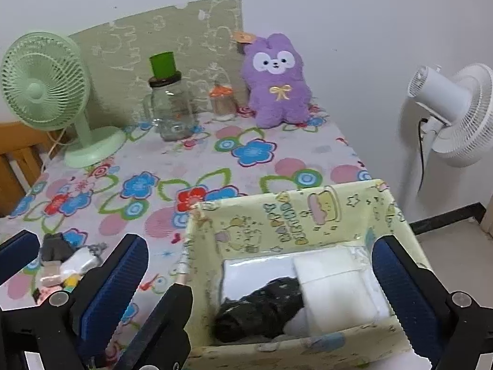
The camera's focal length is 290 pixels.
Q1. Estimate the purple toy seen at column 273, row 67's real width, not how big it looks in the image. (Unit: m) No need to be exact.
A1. About 0.12 m, judging by the image.

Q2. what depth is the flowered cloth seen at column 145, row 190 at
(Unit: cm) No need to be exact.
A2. Looks like 47 cm.

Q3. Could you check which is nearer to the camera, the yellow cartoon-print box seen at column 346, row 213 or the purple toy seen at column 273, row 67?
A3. It's the yellow cartoon-print box.

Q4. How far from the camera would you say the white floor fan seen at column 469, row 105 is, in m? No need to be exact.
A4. Approximately 0.57 m.

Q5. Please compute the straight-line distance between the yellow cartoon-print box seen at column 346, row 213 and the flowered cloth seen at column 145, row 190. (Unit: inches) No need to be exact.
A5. Approximately 13 in.

